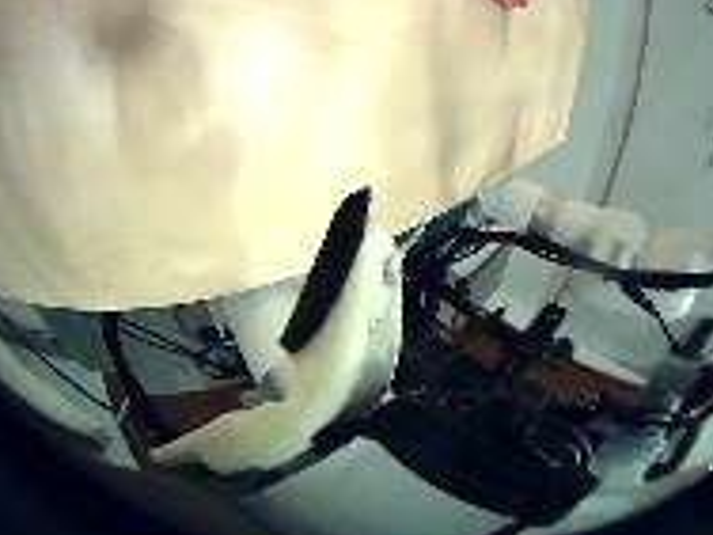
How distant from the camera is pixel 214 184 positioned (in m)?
0.21

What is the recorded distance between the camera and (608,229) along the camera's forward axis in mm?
398

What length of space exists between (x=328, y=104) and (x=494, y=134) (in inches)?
12.23

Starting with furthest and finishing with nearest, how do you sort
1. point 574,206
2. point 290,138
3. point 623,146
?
point 623,146
point 574,206
point 290,138

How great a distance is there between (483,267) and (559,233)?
0.90m

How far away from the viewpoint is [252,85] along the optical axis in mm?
165

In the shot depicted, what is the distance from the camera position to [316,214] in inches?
11.13

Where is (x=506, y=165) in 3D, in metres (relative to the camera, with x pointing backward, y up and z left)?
(-0.478, 0.157, -0.271)

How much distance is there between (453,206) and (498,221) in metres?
0.17

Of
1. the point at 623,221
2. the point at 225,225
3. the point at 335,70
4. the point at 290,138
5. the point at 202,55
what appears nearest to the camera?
the point at 202,55

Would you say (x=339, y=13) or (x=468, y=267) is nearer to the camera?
(x=339, y=13)

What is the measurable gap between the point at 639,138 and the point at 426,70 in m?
1.16

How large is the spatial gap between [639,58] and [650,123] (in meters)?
0.26

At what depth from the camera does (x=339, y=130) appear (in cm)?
23.0

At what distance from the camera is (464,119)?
321 millimetres

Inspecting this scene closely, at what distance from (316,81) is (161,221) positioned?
16.2cm

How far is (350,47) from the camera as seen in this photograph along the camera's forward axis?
0.18 meters

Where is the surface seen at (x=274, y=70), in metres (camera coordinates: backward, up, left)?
(-0.164, 0.123, 0.061)

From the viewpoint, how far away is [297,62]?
0.548 ft

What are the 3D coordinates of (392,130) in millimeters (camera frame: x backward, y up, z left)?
(-263, 127, -34)

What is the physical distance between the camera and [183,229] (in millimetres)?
223

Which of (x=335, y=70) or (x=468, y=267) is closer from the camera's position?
(x=335, y=70)

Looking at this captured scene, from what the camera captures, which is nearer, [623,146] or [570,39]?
[570,39]
